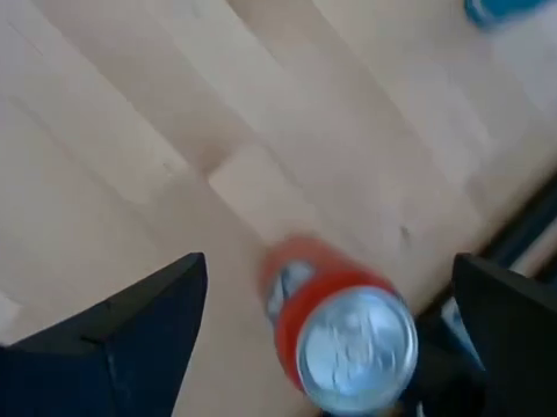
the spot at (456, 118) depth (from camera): 28.1 centimetres
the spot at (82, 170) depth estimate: 26.0 centimetres
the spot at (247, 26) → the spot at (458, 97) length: 16.6 centimetres
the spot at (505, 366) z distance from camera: 8.6 centimetres
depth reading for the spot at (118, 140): 26.1 centimetres
